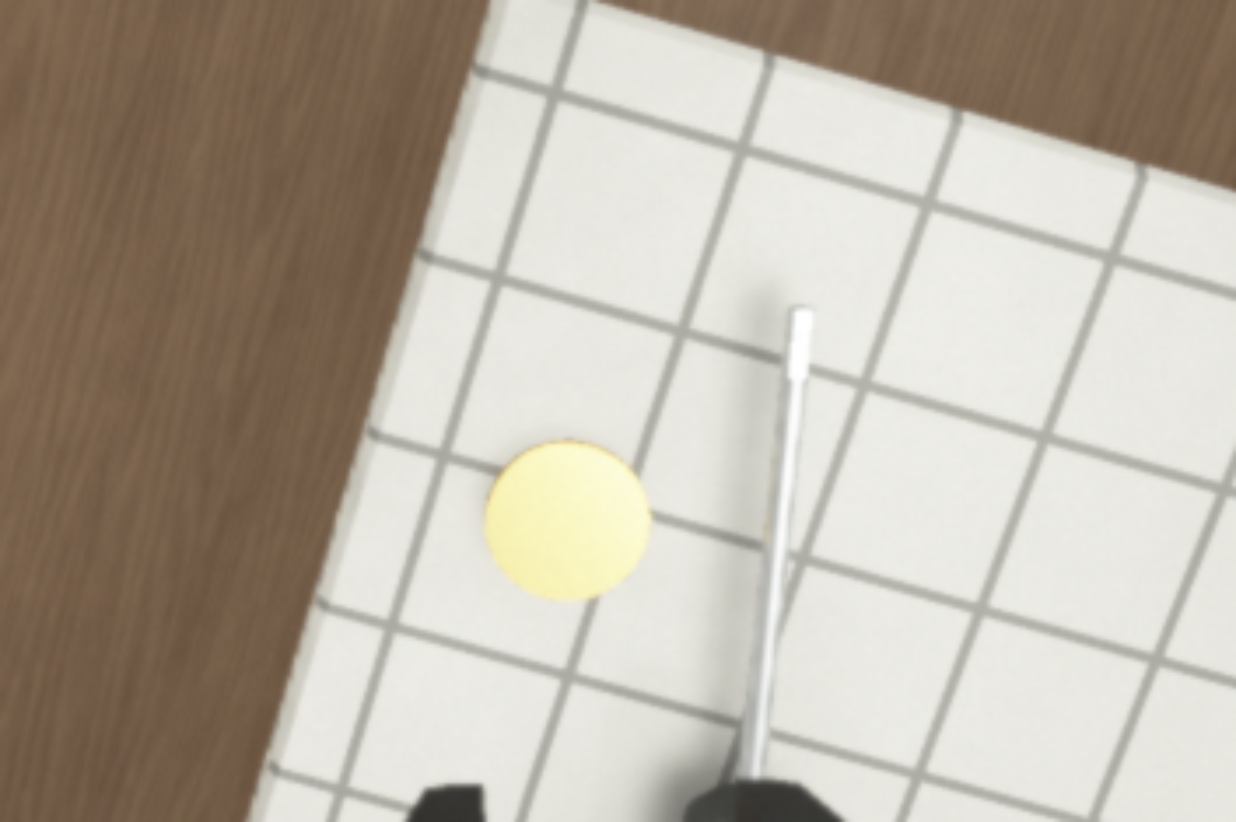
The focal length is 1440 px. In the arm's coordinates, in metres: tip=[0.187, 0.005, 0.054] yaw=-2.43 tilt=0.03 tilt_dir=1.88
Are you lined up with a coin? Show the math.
Coin: pixel (565, 519)
Going straight down, the gripper lands at: (528, 392)
Gap right in the image: about 0.006 m
Gap up in the image: about -0.019 m
Image right, in the arm's axes = (cos(yaw), sin(yaw)) = (cos(-2.43), sin(-2.43)) = (-0.757, -0.653)
Image up, in the arm's axes = (-sin(yaw), cos(yaw)) = (0.653, -0.757)
Move = gap right * image right + gap up * image up = 0.006 * (-0.757, -0.653) + (-0.019) * (0.653, -0.757) = (-0.017, 0.010) m
Goal = tip + move = (0.187, 0.005) + (-0.017, 0.010) = (0.170, 0.015) m
Length of the move = sqrt((-0.017)^2 + 0.010^2) = 0.01972 m
Lined up (within 0.02 m)? 0.01972 < 0.02, so yes
